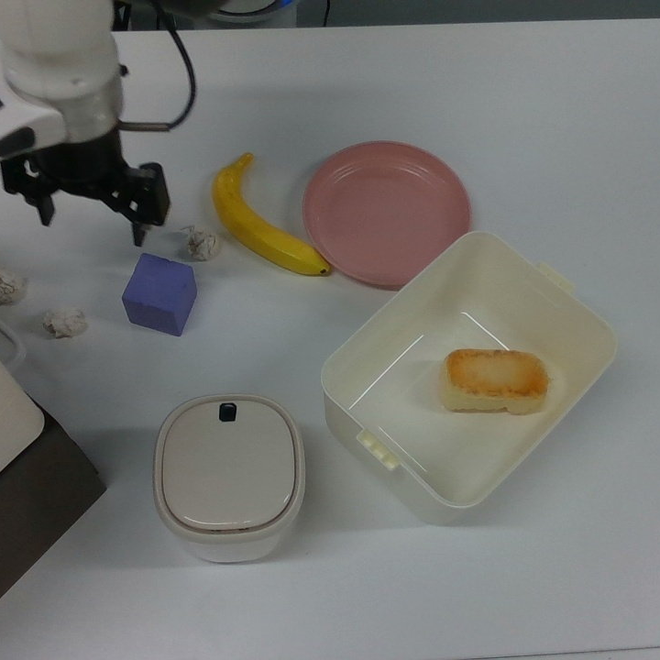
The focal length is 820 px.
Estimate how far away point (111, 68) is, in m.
0.619
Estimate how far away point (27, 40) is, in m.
0.560
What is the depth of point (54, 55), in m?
0.572
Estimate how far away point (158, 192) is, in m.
0.747
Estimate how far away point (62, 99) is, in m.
0.608
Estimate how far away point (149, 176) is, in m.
0.727
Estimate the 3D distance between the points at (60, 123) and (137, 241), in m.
0.195
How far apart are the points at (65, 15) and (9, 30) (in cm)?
4.3
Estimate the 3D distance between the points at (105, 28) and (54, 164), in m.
0.142
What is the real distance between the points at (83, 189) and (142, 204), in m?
0.057
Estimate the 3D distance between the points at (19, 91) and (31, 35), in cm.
6.6
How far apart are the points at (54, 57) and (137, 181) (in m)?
0.172
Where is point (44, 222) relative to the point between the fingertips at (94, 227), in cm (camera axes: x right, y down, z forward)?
-4.7, -0.4, -1.2
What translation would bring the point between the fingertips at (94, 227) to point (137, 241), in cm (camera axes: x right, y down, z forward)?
4.5, 1.5, -1.2
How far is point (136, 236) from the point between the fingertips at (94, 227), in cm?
5.1
